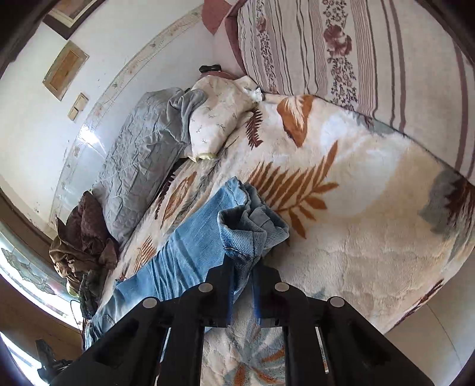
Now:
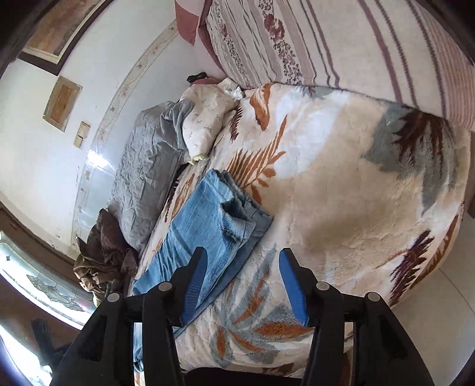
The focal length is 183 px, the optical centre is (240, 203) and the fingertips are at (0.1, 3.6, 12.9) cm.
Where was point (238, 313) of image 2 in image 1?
[267, 353]
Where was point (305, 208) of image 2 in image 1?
[360, 255]
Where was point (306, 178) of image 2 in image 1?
[363, 222]
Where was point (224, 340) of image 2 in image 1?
[245, 376]
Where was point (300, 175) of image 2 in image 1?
[356, 216]
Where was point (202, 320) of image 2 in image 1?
[216, 353]
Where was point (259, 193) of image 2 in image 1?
[301, 224]
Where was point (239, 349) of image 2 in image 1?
[261, 384]
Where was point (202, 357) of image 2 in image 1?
out of view
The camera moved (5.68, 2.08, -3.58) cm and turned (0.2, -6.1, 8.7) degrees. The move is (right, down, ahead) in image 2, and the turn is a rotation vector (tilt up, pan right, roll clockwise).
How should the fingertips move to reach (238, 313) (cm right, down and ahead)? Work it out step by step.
Same point in image 1: (267, 353)
Lens distortion: too large to triangulate
Estimated depth ≈ 14.9 cm
Right of the camera ≈ -0.2 cm
Down from the camera ≈ 10.2 cm
From the fingertips = (right, down, depth) - fingertips = (-0.2, 10.2, 14.9) - (0.1, 3.6, 12.9) = (-0.3, 6.6, 2.0) cm
Between the fingers? no
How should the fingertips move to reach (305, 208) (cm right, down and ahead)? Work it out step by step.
Same point in image 1: (360, 255)
Lens distortion: too large to triangulate
Estimated depth ≈ 13.8 cm
Right of the camera ≈ 5.1 cm
Down from the camera ≈ 0.3 cm
From the fingertips = (right, down, depth) - fingertips = (5.1, 0.3, 13.8) - (0.1, 3.6, 12.9) = (5.0, -3.3, 0.9) cm
Between the fingers? no
